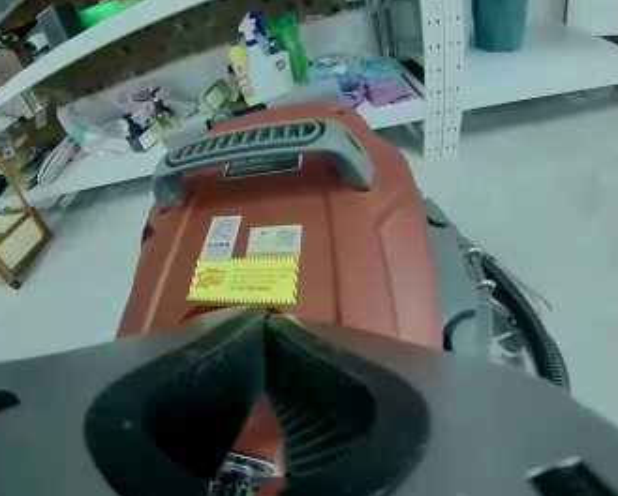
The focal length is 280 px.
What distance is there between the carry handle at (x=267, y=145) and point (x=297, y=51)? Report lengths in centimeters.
In the real scene, the carry handle at (x=267, y=145) and point (x=297, y=51) are separated by 94.6 cm, point to point.
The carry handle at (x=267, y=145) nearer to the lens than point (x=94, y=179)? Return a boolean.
True
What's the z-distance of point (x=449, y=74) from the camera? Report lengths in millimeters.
Point (x=449, y=74) appears at a camera distance of 600 mm.
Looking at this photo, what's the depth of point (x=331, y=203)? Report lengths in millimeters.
From where the picture was taken, point (x=331, y=203) is about 170 mm away.
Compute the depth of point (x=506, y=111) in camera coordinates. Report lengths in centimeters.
Point (x=506, y=111) sits 84.9 cm from the camera.
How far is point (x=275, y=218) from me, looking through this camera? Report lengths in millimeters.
Point (x=275, y=218) lies at roughly 172 mm from the camera.
